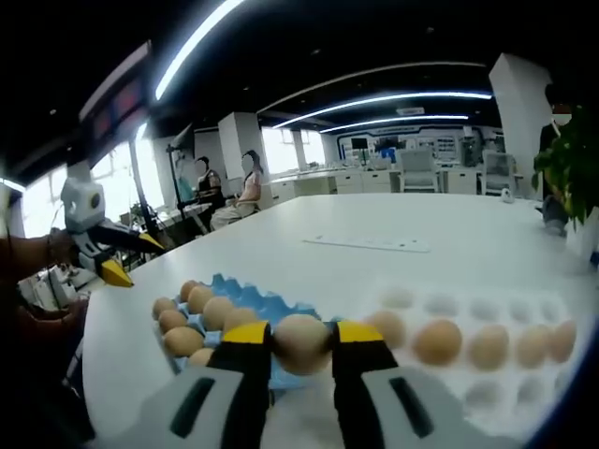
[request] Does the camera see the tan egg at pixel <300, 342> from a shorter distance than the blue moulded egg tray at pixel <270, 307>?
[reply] yes
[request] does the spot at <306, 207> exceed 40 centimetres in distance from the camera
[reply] yes
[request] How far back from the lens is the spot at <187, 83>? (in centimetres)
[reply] approximately 209 centimetres
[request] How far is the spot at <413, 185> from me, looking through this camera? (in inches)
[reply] approximately 81 inches
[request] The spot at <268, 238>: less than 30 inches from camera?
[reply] yes
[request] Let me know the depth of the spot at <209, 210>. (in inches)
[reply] approximately 88 inches
